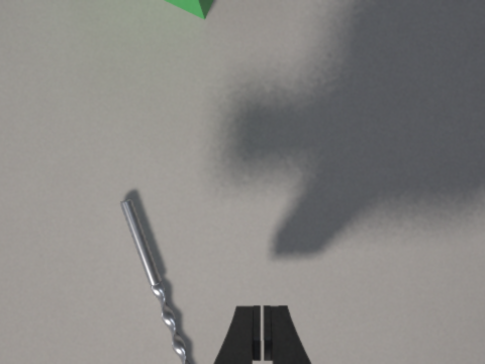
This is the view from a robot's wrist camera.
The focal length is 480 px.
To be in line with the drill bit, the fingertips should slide 3.0 centimeters to the left.
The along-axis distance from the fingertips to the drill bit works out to 1.3 centimeters.
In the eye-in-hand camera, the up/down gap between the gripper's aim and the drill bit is 0.5 centimeters up.
